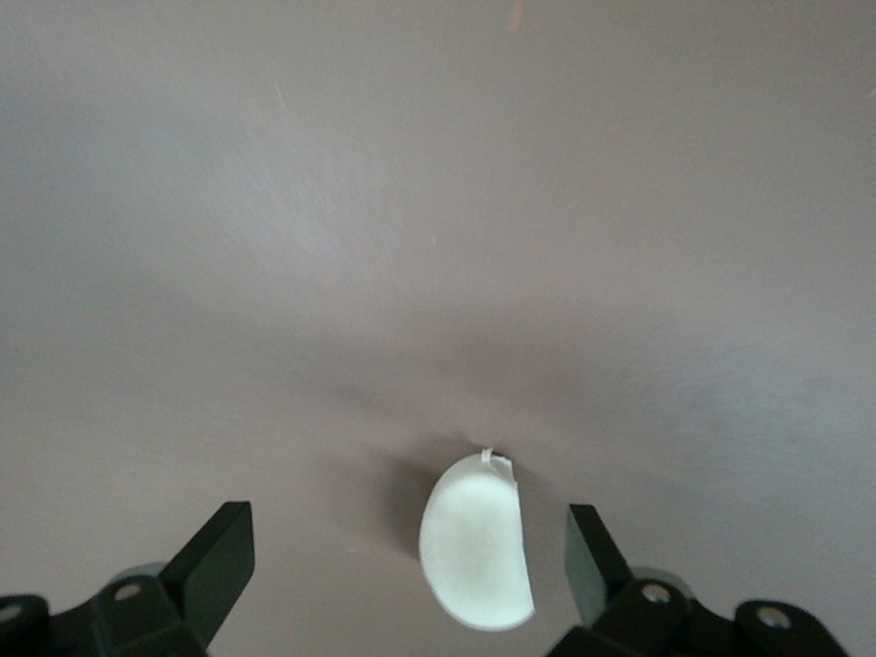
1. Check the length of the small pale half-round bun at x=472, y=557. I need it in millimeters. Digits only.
67
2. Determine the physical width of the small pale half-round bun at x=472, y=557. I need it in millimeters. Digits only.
42
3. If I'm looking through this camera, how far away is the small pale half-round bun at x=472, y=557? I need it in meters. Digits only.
0.208
